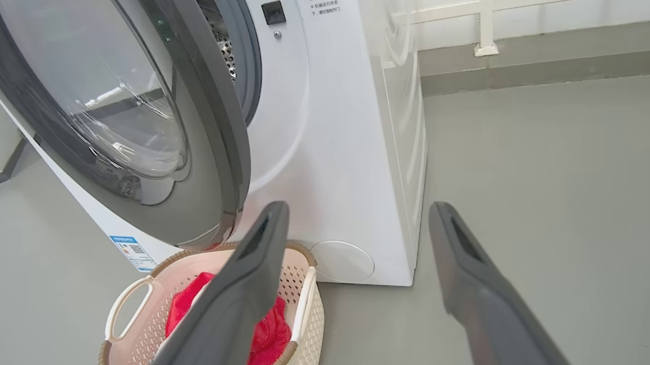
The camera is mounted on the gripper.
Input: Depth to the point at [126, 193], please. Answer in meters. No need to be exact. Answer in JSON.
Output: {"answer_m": 0.52}
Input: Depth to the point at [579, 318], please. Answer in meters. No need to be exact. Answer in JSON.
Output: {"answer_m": 0.47}
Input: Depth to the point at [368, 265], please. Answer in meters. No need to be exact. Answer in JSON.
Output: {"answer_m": 0.55}
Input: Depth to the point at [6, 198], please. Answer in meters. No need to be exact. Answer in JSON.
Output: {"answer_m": 1.36}
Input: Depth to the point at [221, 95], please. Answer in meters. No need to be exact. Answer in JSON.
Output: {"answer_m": 0.27}
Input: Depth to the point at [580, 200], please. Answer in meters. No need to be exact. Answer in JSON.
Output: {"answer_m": 0.62}
